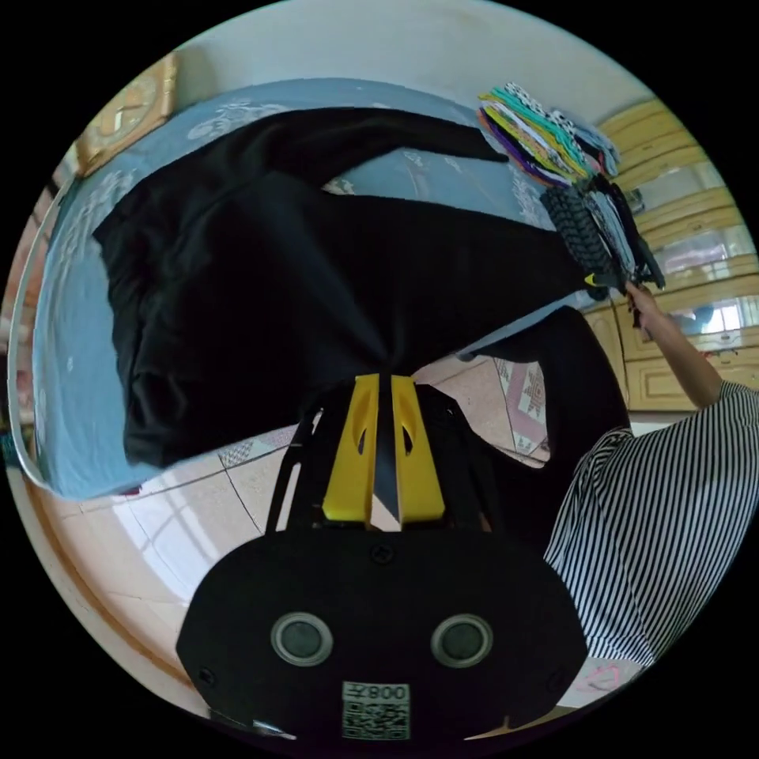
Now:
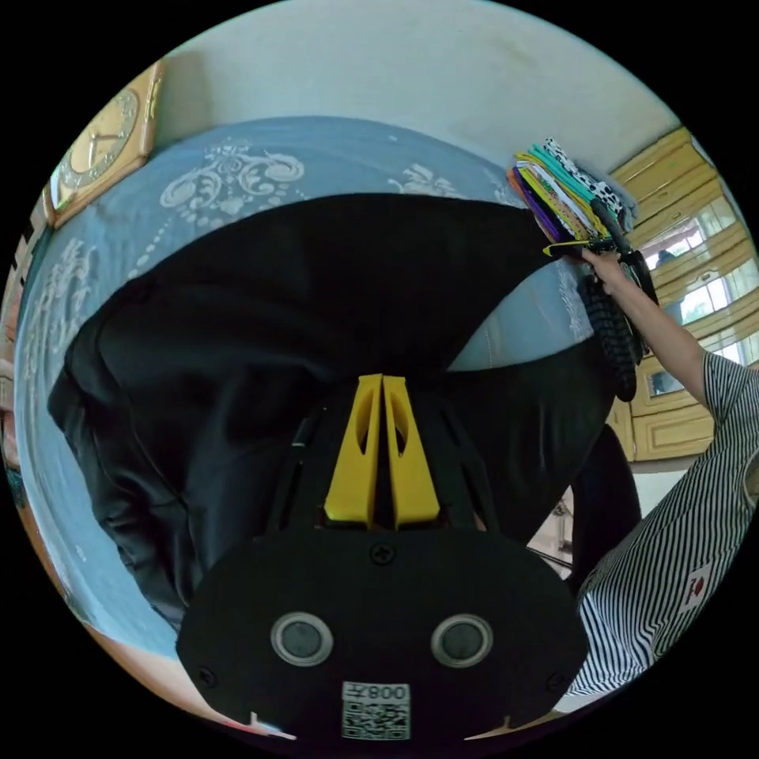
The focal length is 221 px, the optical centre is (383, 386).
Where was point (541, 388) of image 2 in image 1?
[474, 229]
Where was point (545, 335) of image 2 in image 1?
[484, 204]
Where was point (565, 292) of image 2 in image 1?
[521, 194]
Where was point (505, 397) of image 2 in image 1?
[430, 219]
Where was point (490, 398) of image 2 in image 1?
[413, 215]
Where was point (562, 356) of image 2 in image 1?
[505, 222]
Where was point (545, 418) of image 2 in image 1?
[480, 249]
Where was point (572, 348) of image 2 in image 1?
[520, 224]
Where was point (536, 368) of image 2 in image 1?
[468, 215]
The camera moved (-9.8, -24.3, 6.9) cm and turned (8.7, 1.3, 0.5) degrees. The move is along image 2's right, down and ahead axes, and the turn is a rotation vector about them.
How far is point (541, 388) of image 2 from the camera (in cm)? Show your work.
Same point in image 1: (474, 229)
Lens distortion: too large to triangulate
Depth by eye: about 30.6 cm
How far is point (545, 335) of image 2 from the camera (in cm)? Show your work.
Same point in image 1: (484, 204)
Lens distortion: too large to triangulate
Depth by eye: about 34.8 cm
